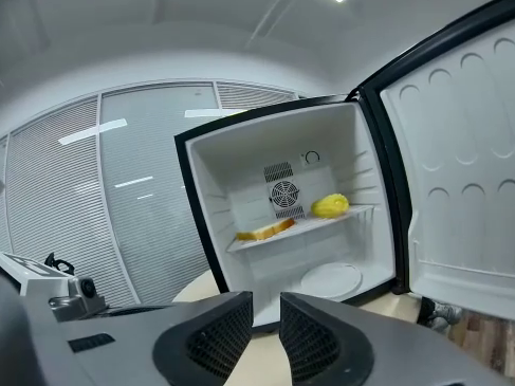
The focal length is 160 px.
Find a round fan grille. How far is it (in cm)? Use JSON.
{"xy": [283, 195], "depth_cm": 48.9}
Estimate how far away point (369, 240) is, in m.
0.38
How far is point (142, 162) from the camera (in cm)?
103.3
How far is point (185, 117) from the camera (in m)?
1.20
